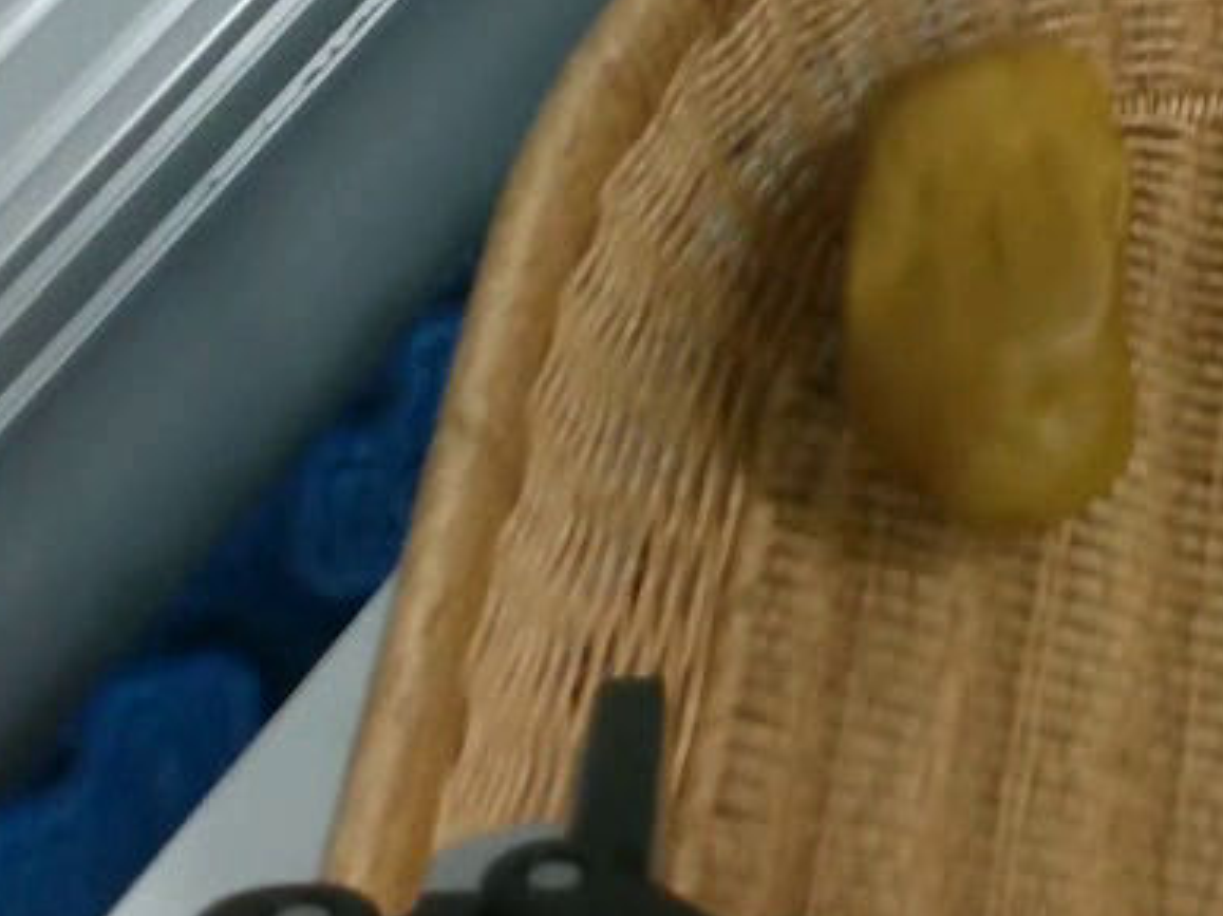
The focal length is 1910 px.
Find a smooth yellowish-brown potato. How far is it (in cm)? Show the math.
Pixel: (990, 283)
Edges: (988, 45), (988, 530)
Apparent span = 530 - 45 = 485 px
True span ≈ 9.1 cm
Depth = focal length · true span / apparent span = 1910 · 9.1 / 485 = 35.8 cm
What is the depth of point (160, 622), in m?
0.647
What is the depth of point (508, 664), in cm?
34.0
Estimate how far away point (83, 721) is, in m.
0.624
